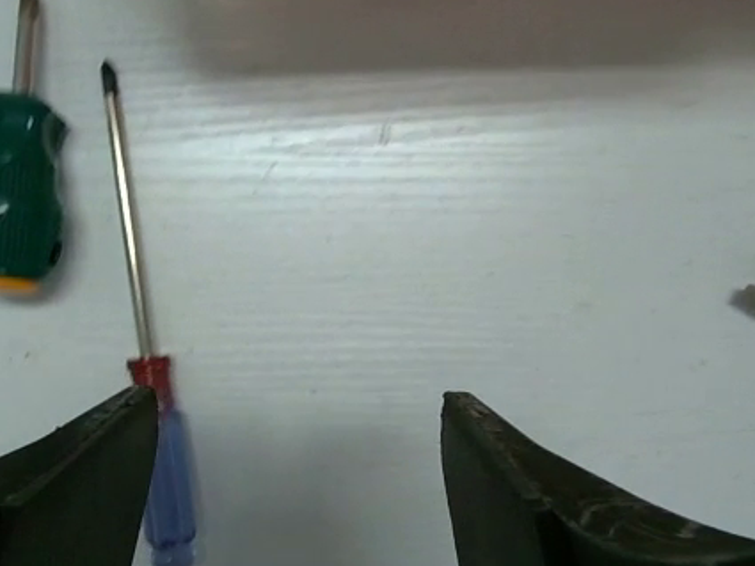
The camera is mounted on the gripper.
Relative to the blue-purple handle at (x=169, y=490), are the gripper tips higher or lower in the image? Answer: Higher.
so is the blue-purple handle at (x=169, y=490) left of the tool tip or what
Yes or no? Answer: Yes.
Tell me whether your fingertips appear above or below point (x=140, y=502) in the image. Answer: Above.
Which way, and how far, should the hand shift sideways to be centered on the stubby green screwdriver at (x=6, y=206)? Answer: Left by 8.9 cm.
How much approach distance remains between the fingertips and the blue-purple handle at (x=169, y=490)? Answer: 2.4 cm.
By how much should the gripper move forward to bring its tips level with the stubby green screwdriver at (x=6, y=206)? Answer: 7.7 cm.
